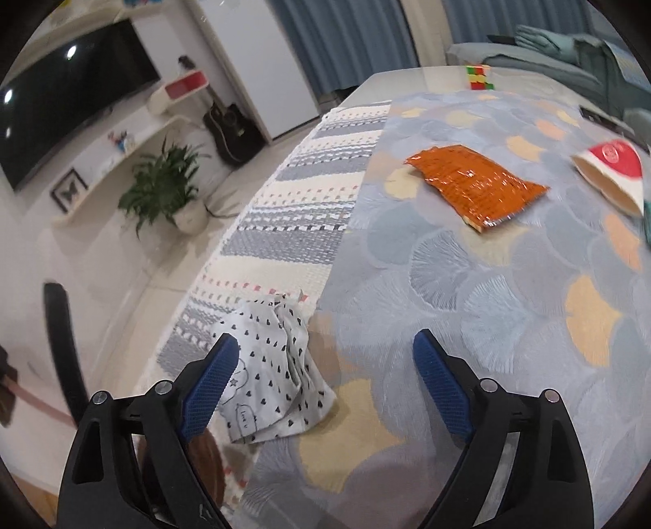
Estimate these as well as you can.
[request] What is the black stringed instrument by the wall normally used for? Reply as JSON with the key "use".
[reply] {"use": "playing music"}
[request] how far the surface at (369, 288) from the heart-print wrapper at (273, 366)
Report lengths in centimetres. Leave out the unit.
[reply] 7.3
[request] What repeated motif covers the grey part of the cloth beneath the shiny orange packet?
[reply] Fan-like leaf shapes
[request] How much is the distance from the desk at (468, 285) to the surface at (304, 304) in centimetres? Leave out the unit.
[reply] 10.2
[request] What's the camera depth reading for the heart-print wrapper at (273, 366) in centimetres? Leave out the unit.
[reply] 12.4
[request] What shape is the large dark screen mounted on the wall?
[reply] Rectangular
